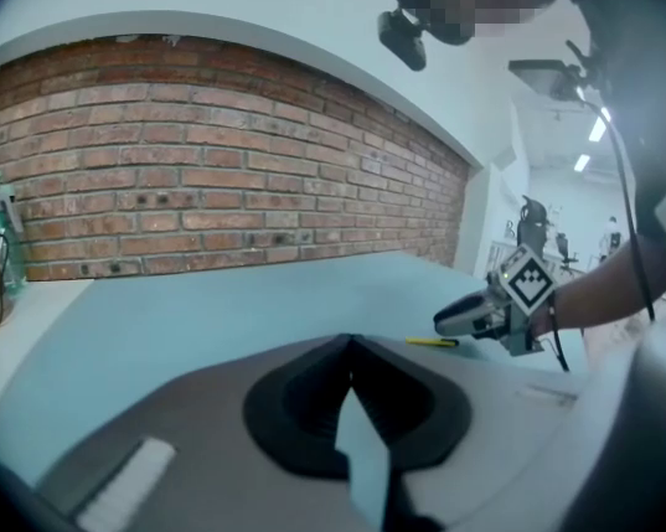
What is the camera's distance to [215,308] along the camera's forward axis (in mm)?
359

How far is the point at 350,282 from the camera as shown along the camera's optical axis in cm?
54.2

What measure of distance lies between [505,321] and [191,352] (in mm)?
475

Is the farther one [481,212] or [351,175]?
[481,212]

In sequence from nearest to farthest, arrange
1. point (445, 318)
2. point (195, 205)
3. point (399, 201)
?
point (445, 318), point (195, 205), point (399, 201)

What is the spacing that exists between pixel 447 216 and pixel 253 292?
1294 mm

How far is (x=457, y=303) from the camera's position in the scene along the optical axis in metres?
0.305

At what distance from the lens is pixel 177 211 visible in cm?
40.8

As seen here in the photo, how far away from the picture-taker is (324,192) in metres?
0.615

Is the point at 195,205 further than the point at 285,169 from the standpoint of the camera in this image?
No

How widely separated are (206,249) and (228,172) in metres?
0.223

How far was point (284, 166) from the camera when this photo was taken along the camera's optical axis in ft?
1.692

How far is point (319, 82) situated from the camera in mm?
451

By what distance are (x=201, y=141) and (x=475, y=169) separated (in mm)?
1729

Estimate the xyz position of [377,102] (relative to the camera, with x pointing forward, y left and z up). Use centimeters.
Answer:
(58.3, -17.3, 65.9)

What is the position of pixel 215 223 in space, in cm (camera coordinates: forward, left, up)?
(47.3, 32.9, 11.1)

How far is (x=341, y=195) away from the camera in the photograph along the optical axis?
25.82 inches
